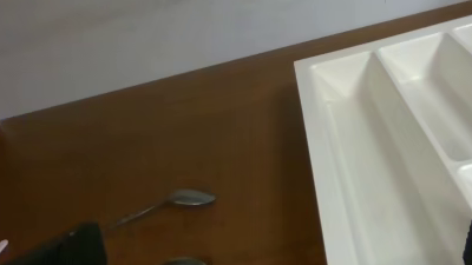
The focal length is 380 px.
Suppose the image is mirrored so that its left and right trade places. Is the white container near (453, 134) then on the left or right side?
left
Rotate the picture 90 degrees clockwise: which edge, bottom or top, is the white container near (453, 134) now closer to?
bottom
